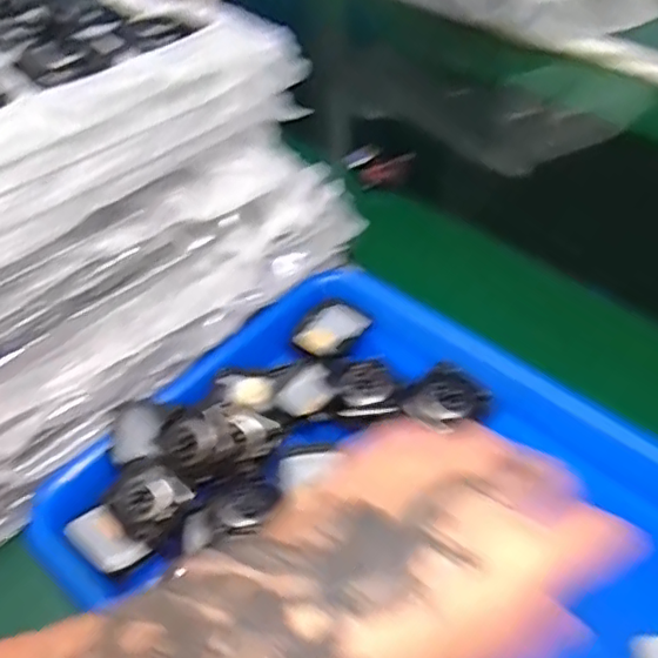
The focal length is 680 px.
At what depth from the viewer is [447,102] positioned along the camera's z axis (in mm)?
768

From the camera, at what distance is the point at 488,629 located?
0.210m

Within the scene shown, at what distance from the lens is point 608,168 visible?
1058 millimetres

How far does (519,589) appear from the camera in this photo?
0.696 feet

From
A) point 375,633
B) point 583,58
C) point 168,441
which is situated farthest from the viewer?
point 583,58

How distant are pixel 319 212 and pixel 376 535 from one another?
9.77 inches

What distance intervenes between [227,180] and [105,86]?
8.5cm

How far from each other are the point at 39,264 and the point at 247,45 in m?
0.153

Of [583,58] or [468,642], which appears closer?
[468,642]

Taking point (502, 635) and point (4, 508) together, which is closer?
point (502, 635)

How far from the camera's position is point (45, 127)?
30.2cm

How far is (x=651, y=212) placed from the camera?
3.482 feet

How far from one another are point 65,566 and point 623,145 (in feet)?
3.248

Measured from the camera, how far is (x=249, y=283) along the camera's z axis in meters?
0.398

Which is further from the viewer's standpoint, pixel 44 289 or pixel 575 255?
pixel 575 255

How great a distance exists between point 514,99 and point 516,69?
1.58 inches

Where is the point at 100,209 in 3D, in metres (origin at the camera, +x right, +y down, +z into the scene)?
(-0.114, -0.059, 0.338)

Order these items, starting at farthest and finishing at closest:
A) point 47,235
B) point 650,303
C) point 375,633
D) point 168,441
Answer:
point 650,303 → point 168,441 → point 47,235 → point 375,633

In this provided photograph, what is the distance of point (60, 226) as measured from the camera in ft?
1.076

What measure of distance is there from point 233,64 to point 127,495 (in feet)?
0.752

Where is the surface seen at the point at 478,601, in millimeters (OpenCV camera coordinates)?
(46, 84, 209)

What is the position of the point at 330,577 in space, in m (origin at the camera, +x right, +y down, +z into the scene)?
(0.001, 0.076, 0.208)

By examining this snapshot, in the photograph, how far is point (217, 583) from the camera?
0.699 feet
